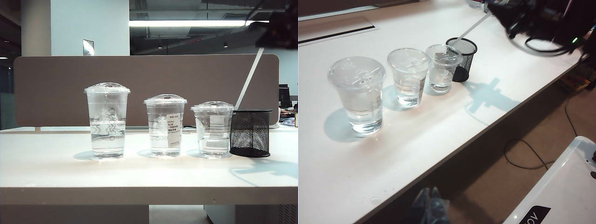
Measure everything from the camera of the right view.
Q: Looking at the image, how far left or right of the fingertips is the large coffee cup at pixel (x=357, y=93)?
A: I'd say 6.0 inches left.
Q: how far do I still have to push forward to be even with the large coffee cup at pixel (x=357, y=93)
A: About 10.5 inches, forward only.
